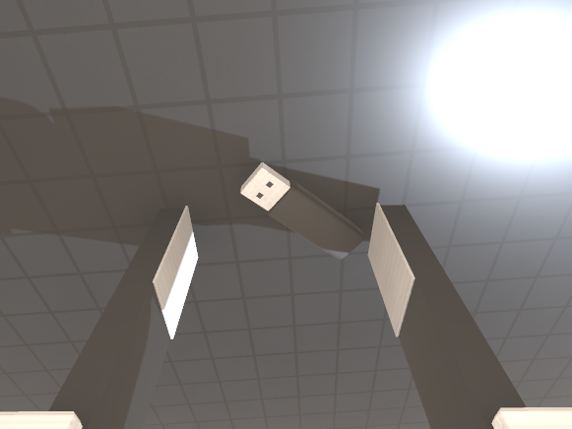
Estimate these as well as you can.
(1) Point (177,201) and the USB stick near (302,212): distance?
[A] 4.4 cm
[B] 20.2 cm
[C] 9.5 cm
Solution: [A] 4.4 cm
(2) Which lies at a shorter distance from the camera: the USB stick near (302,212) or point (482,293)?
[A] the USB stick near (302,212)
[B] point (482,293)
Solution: [A] the USB stick near (302,212)
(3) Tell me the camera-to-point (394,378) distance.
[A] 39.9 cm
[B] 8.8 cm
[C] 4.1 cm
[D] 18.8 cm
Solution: [D] 18.8 cm
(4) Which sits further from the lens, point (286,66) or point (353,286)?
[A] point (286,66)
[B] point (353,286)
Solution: [B] point (353,286)
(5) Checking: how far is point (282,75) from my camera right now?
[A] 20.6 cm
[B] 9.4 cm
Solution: [B] 9.4 cm
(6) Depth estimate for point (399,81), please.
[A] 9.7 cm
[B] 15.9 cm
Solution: [A] 9.7 cm
